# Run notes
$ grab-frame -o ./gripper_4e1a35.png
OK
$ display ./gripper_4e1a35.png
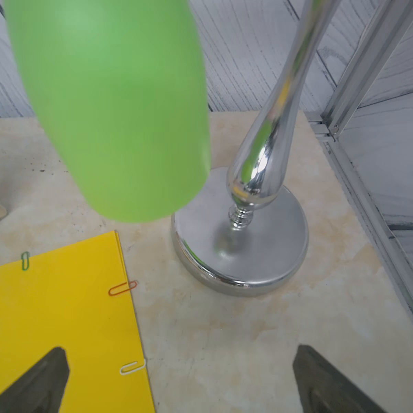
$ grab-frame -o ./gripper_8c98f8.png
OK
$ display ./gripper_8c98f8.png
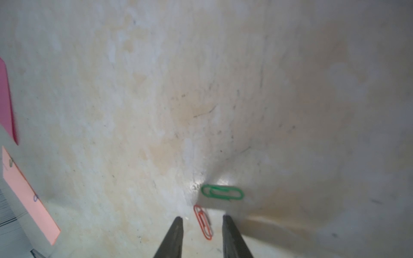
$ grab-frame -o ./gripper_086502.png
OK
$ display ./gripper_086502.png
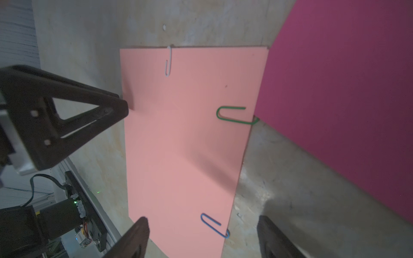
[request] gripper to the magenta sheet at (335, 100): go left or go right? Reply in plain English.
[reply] To bring the tool in line with the magenta sheet at (335, 100), nudge it right.
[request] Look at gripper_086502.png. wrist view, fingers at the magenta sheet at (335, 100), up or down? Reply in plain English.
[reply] To point straight at the magenta sheet at (335, 100), the robot's hand shifts in its camera picture up.
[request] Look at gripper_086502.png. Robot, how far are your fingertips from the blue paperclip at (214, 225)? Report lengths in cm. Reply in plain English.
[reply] The distance from the fingertips to the blue paperclip at (214, 225) is 3.8 centimeters.
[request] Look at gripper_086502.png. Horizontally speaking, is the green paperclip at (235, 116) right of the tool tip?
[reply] yes
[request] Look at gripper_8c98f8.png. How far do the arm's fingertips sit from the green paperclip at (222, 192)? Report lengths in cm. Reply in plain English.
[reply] Measured from the fingertips, the green paperclip at (222, 192) is 2.3 centimeters away.
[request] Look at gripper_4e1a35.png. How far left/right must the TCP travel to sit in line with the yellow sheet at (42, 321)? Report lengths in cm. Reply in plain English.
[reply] The side-to-side move that centers the gripper on the yellow sheet at (42, 321) is 12.4 centimeters to the left.
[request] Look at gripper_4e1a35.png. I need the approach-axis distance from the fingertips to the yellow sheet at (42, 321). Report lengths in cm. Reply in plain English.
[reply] Looking down the gripper's axis, the fingertips are behind the yellow sheet at (42, 321) by 8.1 centimeters.
